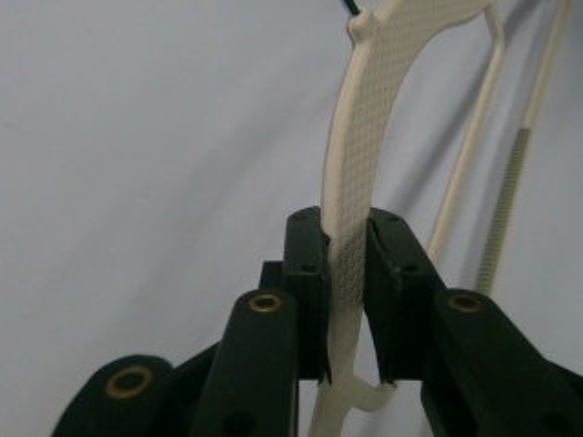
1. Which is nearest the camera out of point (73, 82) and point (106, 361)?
point (106, 361)
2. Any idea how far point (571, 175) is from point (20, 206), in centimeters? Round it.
approximately 27 centimetres
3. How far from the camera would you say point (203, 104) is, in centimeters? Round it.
approximately 22 centimetres
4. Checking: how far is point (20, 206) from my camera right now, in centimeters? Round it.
approximately 20 centimetres
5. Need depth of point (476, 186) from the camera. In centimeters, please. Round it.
approximately 19 centimetres
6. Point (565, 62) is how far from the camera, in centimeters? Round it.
approximately 22 centimetres
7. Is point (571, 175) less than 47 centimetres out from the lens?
yes
